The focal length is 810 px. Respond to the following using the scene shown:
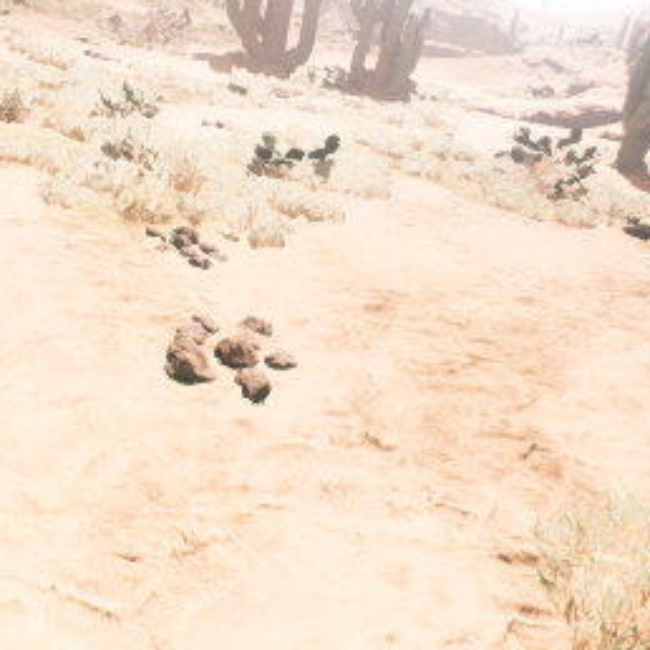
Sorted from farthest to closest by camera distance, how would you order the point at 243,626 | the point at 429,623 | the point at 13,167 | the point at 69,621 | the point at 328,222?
1. the point at 328,222
2. the point at 13,167
3. the point at 429,623
4. the point at 243,626
5. the point at 69,621

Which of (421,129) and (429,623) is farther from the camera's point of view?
(421,129)

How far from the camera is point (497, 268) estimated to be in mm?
6379

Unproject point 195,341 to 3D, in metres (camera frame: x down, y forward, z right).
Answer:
(0.06, 3.75, -0.61)

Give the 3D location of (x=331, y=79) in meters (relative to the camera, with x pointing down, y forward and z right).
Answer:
(-5.53, 17.48, 0.13)

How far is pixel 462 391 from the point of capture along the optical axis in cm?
410

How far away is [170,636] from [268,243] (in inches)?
140

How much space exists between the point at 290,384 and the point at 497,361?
4.51ft

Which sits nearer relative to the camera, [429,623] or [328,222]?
[429,623]

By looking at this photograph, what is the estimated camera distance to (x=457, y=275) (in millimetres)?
5958

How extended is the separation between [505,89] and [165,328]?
24285mm

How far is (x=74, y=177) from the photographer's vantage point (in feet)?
18.9

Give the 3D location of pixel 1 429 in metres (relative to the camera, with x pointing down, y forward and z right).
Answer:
(0.35, 2.79, -1.13)

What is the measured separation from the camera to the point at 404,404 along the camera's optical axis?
3.76 m

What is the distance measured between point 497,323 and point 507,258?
1688mm

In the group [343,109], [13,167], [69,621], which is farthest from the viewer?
[343,109]

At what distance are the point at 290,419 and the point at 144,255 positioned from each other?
6.10 feet

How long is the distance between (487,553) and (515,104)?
17849 millimetres

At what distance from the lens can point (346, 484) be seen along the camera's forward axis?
3024 mm

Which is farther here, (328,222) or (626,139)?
(626,139)

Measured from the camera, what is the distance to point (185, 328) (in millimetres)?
3806

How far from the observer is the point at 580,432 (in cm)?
392

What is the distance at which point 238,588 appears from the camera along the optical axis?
244 centimetres
